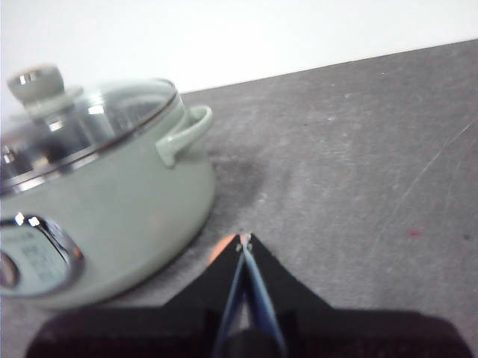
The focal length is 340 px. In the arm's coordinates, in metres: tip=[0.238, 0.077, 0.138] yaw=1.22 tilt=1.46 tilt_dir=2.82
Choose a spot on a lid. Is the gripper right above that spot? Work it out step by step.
Lid: pixel (67, 124)
Going straight down, the gripper lands: below the picture
Error right in the picture ≈ -0.169 m
Error up in the picture ≈ 0.204 m
Picture right, in the arm's axes = (cos(yaw), sin(yaw)) = (cos(1.22), sin(1.22)) = (0.344, 0.939)
Picture up, in the arm's axes = (-sin(yaw), cos(yaw)) = (-0.939, 0.344)
Move = error right × picture right + error up × picture up = -0.169 × (0.344, 0.939) + 0.204 × (-0.939, 0.344) = (-0.250, -0.089) m
Goal = tip + move = (0.238, 0.077) + (-0.250, -0.089) = (-0.012, -0.012) m
Length of the move = √((-0.250)² + (-0.089)²) = 0.265 m
Lined up (within 0.02 m)? 0.265 ≥ 0.02, so no
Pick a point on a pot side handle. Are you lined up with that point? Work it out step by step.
Pot side handle: pixel (173, 143)
Going straight down, the gripper lands: below the picture
Error right in the picture ≈ -0.061 m
Error up in the picture ≈ 0.153 m
Picture right, in the arm's axes = (cos(yaw), sin(yaw)) = (cos(1.22), sin(1.22)) = (0.344, 0.939)
Picture up, in the arm's axes = (-sin(yaw), cos(yaw)) = (-0.939, 0.344)
Move = error right × picture right + error up × picture up = -0.061 × (0.344, 0.939) + 0.153 × (-0.939, 0.344) = (-0.165, -0.005) m
Goal = tip + move = (0.238, 0.077) + (-0.165, -0.005) = (0.073, 0.072) m
Length of the move = √((-0.165)² + (-0.005)²) = 0.165 m
Lined up (within 0.02 m)? 0.165 ≥ 0.02, so no
